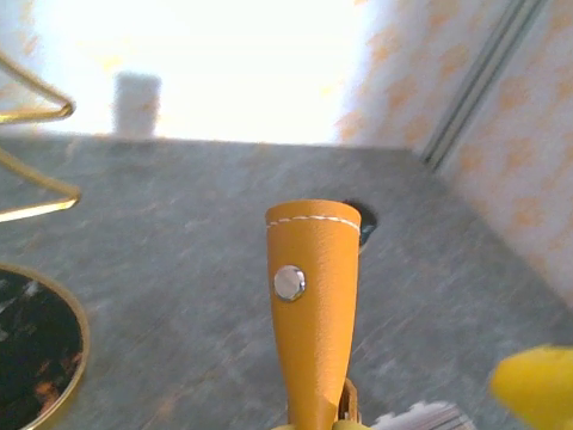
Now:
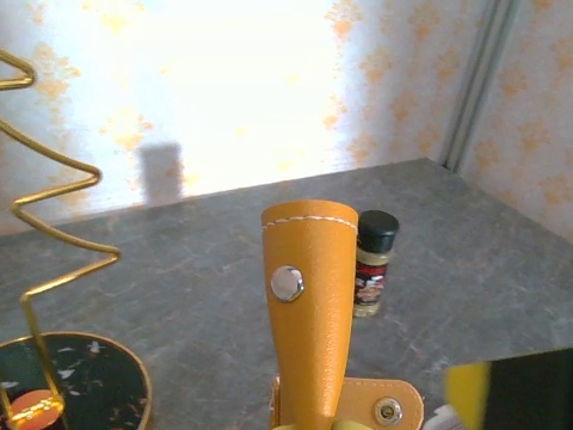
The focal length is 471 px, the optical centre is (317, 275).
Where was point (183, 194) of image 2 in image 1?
[155, 133]
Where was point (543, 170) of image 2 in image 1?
[520, 189]
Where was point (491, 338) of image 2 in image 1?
[440, 349]
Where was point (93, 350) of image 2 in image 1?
[29, 292]
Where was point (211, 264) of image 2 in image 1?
[174, 217]
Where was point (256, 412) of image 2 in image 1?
[196, 386]
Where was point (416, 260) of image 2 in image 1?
[382, 255]
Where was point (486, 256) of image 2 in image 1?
[450, 264]
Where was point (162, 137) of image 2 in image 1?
[144, 68]
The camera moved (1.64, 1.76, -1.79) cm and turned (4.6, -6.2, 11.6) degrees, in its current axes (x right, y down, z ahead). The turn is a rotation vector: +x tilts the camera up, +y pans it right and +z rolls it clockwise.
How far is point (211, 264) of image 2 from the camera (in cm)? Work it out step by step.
Match in image 1: (174, 217)
Lens distortion: small
Without the rotation = (174, 217) rotated by (-4.6, 6.2, -11.6) degrees = (224, 280)
Shift in y = 280 - 264 = 16 px
Pixels from centre = 280 - 275 = 5 px
Depth = (focal length × move down - pixels from centre × move ahead) / shift = (471 × 1.76 - 5 × (-1.79)) / 16 = (828.96 - (-8.95)) / 16 = 837.91 / 16 = 52.4 cm
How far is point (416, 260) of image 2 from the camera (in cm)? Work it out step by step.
Match in image 1: (382, 255)
Lens distortion: small
Without the rotation = (382, 255) rotated by (-4.6, 6.2, -11.6) degrees = (433, 274)
Shift in x = 433 - 416 = 17 px
Pixels from centre = 433 - 317 = 116 px
Depth = (focal length × move right - pixels from centre × move ahead) / shift = (471 × 1.64 - 116 × (-1.79)) / 17 = (772.44 - (-207.64)) / 17 = 980.08 / 17 = 57.7 cm
